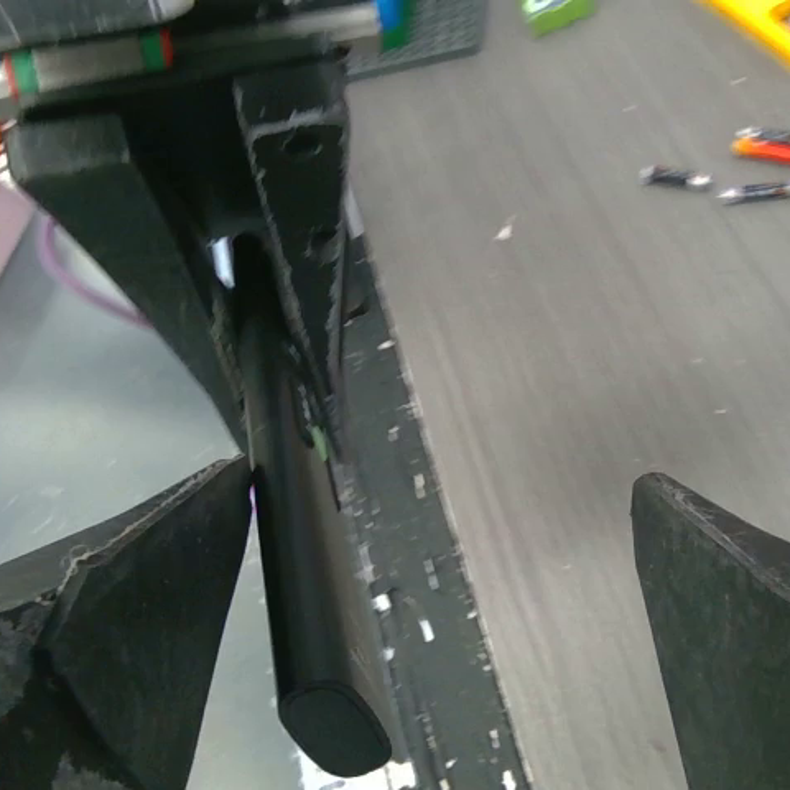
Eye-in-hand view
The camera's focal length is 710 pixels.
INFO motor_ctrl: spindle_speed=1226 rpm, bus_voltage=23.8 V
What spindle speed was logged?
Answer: The logged spindle speed was 1226 rpm.
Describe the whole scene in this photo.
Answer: Dark gripper jaws frame a grey work surface, with a black bar-shaped object and a black bracket-like structure on the left. The surface has a worn dark strip along its edge, dotted with pale chips. A few small cylindrical items, a green object and part of a yellow object are near the top right.
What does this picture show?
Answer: It shows a close view between dark gripper jaws of a grey surface with a worn edge, a black bar and several small items in the distance.
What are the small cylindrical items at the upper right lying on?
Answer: The grey surface
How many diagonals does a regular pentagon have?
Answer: A regular pentagon has five diagonals.
The batteries at (x=766, y=147) are how far from the camera in meters? Leave out the unit.
Answer: 0.447
How far left or right should I steer the arm to line up with the batteries at (x=766, y=147) in meters?
Answer: 0.200 to the right
